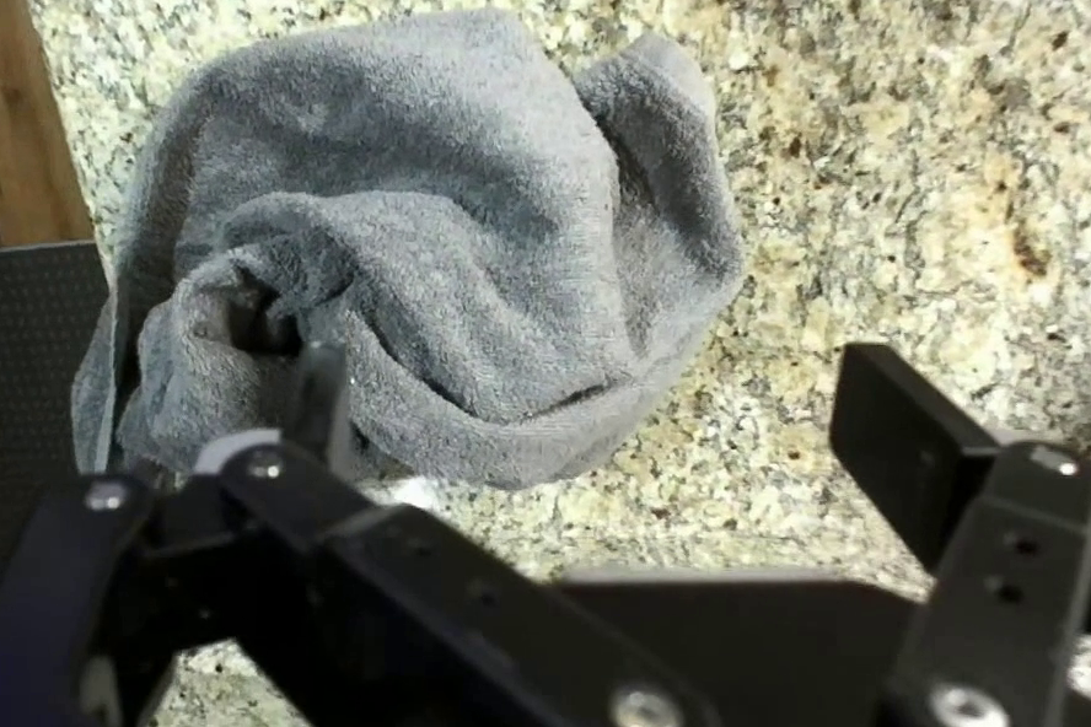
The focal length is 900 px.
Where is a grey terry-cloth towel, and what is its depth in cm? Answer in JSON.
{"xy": [436, 159], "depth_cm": 42.2}
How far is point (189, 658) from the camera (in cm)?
50.1
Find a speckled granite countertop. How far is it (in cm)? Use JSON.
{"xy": [940, 132], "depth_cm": 43.9}
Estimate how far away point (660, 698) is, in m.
0.070
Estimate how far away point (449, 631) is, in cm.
8.1
